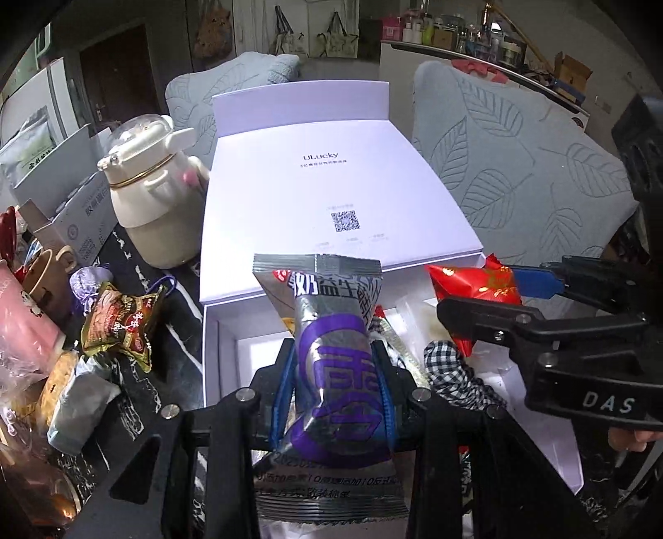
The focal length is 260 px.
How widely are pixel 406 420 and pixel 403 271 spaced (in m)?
0.122

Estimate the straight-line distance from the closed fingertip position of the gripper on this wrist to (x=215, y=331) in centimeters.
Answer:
8.2

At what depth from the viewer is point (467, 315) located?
4.12 inches

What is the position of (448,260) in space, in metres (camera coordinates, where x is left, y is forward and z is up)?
(-0.091, 0.182, 0.015)

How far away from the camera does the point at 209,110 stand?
38.3cm

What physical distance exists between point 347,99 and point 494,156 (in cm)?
24.8

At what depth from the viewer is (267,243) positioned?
17.7 centimetres

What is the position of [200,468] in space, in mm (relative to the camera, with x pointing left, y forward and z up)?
(98, 134, -142)

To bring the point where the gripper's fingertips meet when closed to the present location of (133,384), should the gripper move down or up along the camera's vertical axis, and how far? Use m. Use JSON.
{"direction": "down", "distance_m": 0.062}

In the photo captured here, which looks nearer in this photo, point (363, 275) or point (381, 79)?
point (363, 275)

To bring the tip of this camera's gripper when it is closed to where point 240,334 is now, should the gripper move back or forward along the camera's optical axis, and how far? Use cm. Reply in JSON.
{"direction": "forward", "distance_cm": 5.8}

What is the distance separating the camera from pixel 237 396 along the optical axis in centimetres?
7.6

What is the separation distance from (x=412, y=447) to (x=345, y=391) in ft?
0.098

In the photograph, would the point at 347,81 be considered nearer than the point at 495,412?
No

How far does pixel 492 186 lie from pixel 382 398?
39.7 centimetres

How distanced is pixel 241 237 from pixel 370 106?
24.4 cm

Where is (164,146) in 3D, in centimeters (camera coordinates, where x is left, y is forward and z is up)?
(14.6, 16.6, 11.8)

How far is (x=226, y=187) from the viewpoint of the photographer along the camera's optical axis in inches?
8.07

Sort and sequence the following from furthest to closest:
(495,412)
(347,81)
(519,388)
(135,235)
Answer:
(347,81), (135,235), (519,388), (495,412)

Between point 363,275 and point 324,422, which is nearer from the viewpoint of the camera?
point 324,422

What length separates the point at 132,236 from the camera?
198 millimetres

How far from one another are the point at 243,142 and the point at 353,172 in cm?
13.2

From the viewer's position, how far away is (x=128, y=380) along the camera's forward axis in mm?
169

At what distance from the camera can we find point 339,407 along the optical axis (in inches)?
2.71

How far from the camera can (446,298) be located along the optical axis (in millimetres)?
115

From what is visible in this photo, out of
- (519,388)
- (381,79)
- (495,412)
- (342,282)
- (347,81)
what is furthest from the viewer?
(381,79)

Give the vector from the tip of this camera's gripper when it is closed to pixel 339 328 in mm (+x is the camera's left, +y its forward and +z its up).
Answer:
(-3, -45, 18)
